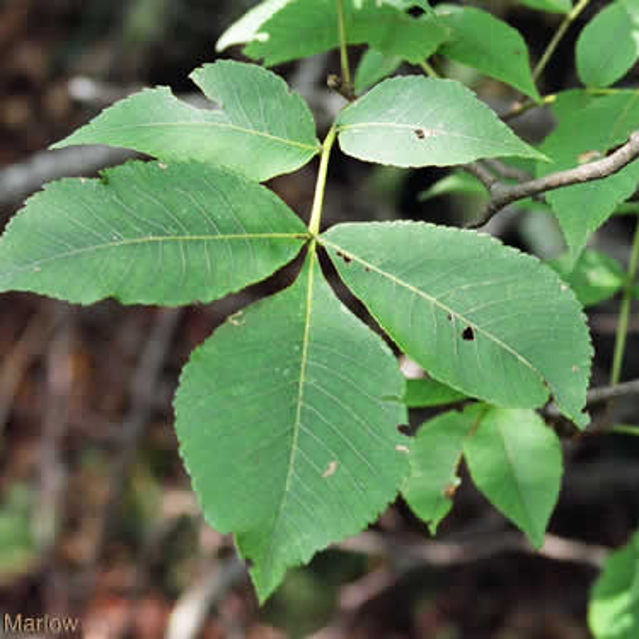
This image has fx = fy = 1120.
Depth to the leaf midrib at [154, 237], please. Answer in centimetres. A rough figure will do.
roughly 34 centimetres
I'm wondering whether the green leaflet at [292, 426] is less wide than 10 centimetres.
yes
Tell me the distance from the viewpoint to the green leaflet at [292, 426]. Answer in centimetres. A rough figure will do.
roughly 33 centimetres
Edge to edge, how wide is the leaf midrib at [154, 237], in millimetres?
roughly 1 millimetre
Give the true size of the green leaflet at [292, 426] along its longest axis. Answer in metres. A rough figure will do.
roughly 0.10 metres
